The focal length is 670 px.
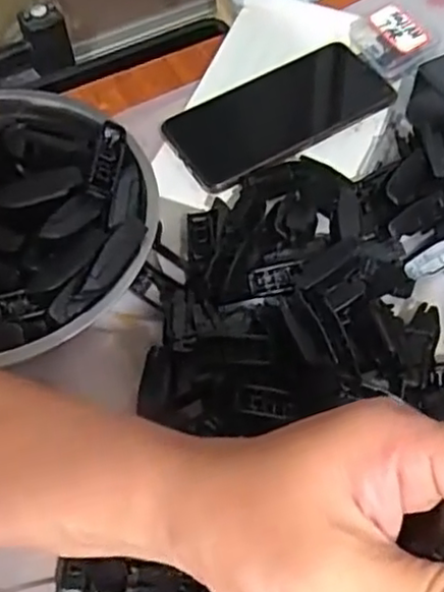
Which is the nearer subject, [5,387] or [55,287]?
[5,387]

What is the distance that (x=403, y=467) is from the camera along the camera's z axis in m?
0.17

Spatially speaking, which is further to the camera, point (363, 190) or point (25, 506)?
point (363, 190)

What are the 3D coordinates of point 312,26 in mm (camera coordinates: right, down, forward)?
(72, -216, 528)

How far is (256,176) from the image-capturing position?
456mm

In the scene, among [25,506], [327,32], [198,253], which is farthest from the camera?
[327,32]

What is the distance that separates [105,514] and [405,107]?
0.40 meters

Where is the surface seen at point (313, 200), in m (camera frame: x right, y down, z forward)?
(0.061, -0.064, 0.443)

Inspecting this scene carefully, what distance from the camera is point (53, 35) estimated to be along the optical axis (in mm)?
1165

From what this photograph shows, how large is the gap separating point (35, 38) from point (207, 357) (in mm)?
974

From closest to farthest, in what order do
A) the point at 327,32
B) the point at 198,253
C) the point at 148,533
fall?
the point at 148,533 → the point at 198,253 → the point at 327,32

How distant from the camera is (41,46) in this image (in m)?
1.18

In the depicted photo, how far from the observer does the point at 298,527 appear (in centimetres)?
17.6

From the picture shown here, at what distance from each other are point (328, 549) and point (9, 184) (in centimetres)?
31.0

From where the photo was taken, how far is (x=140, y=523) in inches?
8.38

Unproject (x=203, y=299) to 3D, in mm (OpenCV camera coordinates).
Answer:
(-11, 2, 397)

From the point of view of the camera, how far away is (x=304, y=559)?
0.564 ft

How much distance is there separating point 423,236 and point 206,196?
0.496ft

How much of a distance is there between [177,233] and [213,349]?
0.382 feet

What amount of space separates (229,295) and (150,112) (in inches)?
7.51

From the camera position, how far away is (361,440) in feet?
0.59

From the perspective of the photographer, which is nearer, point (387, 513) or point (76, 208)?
point (387, 513)

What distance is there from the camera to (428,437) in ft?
0.57
